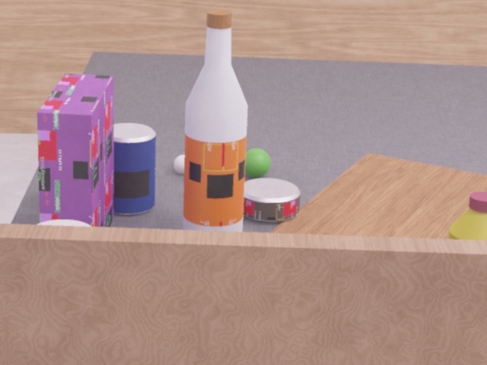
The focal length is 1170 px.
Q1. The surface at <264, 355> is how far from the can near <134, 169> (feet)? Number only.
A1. 3

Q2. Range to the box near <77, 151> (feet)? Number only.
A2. 4

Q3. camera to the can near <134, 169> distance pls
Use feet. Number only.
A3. 5

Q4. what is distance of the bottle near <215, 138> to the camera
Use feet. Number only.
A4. 5

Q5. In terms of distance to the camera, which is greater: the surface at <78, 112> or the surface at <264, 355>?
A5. surface at <78, 112>

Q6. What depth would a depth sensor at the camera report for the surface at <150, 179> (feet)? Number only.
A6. 5

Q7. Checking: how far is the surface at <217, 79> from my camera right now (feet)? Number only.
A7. 5

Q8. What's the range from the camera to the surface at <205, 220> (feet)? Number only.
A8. 5

